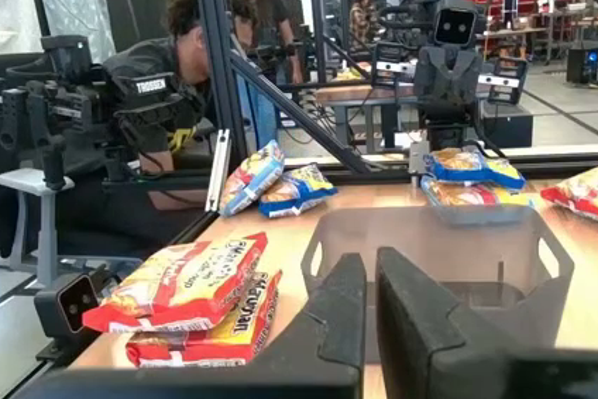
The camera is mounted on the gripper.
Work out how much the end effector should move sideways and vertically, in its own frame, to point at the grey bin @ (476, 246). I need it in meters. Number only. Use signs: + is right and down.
[+0.14, +0.14]
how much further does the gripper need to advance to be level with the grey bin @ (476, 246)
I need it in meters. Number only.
0.31
